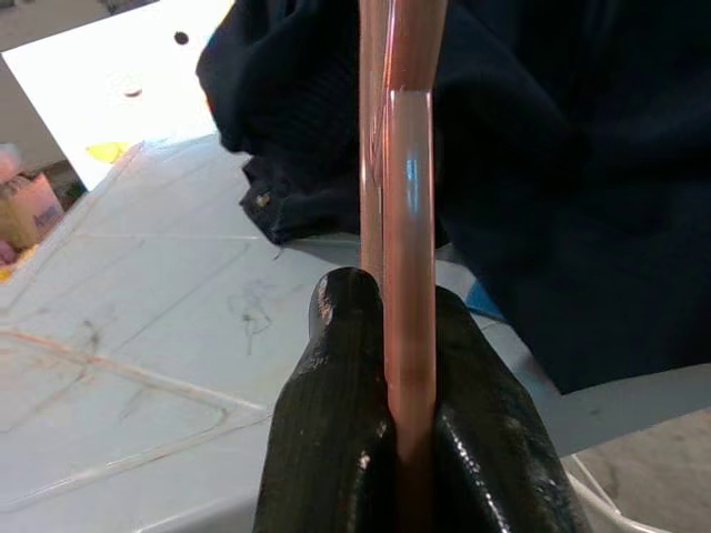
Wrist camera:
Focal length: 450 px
Looking through the camera, the pink bar near column 408, row 222 is about 6.2 cm away.
The estimated depth of the point at column 657, row 479 from the camera is 80.4 cm.
As for the point at column 214, row 204 and the point at column 417, row 218, the farther away is the point at column 214, row 204.
